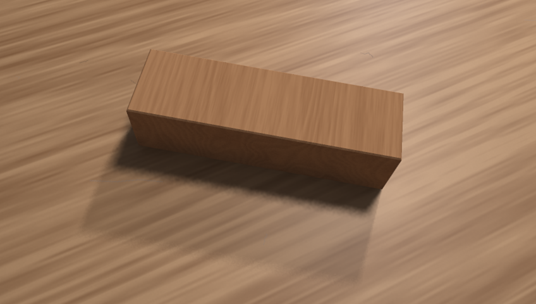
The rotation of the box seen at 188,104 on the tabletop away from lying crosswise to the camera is 10°.
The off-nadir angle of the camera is 29°.
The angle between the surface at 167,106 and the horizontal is 0°.
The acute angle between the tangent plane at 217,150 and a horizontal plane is 90°.
